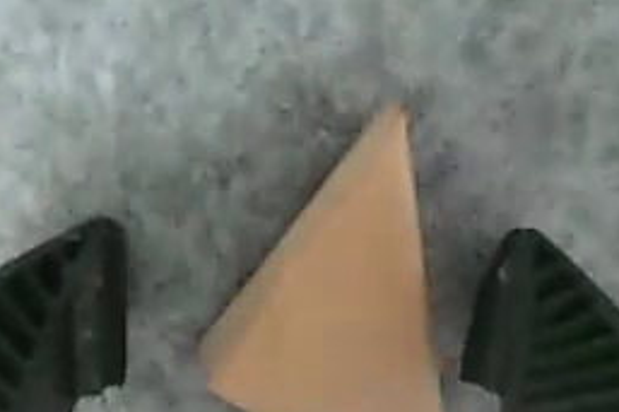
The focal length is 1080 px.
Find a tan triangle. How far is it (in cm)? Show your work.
Pixel: (343, 328)
Edges: (201, 347), (431, 318)
Size in the image = √((431 - 201)² + (347 - 318)²) = 232 px
Actual size ≈ 2.5 cm
Distance = focal length × actual size / size in the image = 1080 × 2.5 / 232 = 11.6 cm
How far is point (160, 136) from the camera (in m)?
0.113
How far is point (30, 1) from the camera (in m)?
0.109
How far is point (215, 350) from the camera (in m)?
0.116
